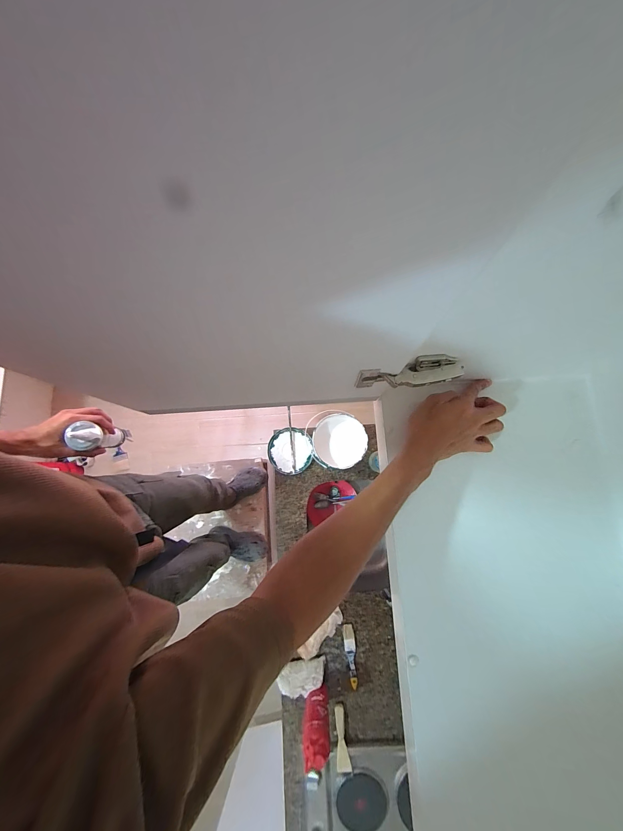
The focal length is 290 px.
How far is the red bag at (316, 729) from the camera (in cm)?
81.3
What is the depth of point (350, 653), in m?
0.949
